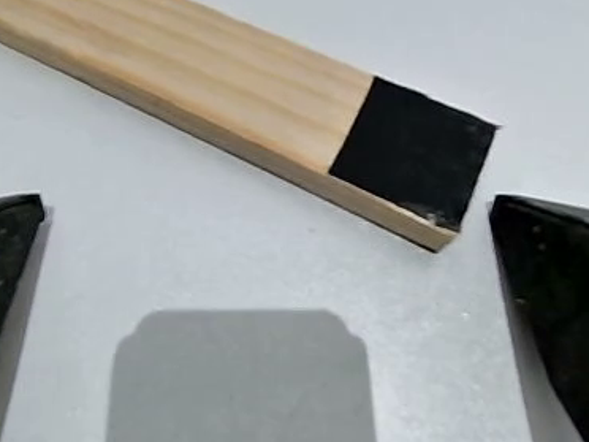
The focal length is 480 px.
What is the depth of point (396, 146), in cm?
9.7
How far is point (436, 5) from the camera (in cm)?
12.1
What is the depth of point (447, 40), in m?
0.118
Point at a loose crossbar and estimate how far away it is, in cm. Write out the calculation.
Position in the image: (190, 64)
Edges: (163, 120), (212, 10)
Span in pixels = sqrt((212 - 163)^2 + (120 - 10)^2) = 120 px
Real span: about 2.8 cm
Distance from the camera = focal length * real span / span in pixels = 480 * 2.8 / 120 = 11.2 cm
